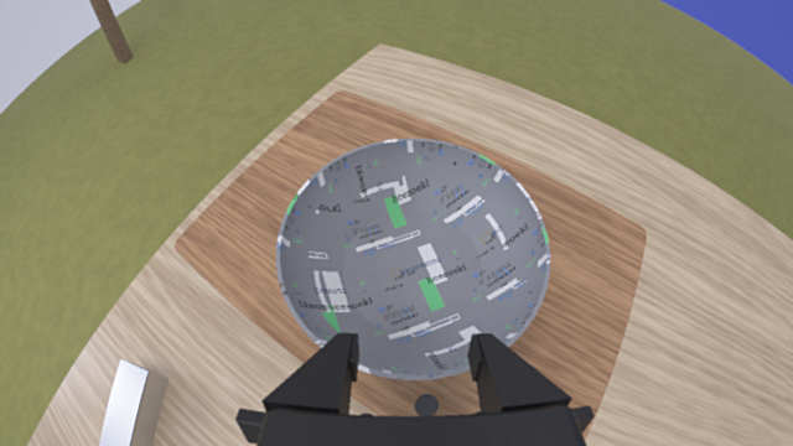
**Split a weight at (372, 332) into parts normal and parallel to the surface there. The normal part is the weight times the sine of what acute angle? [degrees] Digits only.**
52

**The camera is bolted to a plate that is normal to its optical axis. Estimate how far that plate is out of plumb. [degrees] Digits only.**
57

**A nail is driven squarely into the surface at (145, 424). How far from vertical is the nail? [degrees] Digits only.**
90

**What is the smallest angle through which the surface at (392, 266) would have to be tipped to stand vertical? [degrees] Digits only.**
90

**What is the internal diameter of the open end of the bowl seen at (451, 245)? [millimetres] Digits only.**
201

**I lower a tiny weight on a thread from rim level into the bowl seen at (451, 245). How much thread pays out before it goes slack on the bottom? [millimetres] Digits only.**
52

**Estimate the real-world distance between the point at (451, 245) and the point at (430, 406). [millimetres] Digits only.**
141

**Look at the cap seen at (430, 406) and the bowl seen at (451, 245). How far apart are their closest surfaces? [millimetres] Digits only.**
24

